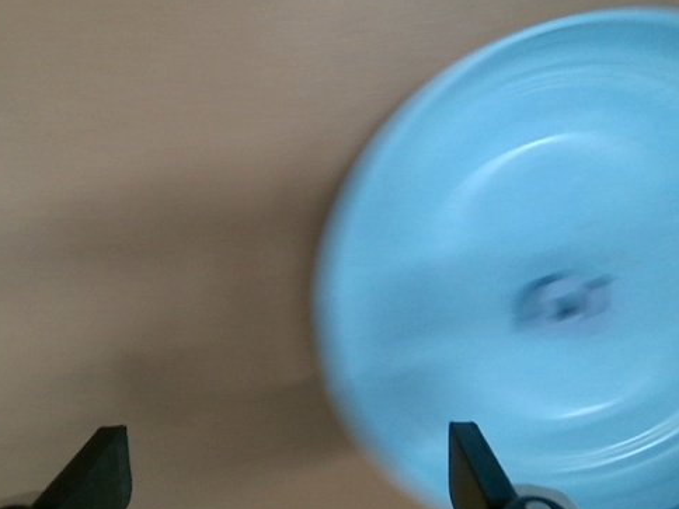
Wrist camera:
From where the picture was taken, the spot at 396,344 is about 21 centimetres away.
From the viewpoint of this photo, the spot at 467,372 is 22 centimetres away.
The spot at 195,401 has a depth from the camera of 23 centimetres.
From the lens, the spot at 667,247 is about 21 centimetres away.
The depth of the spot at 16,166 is 20 centimetres.
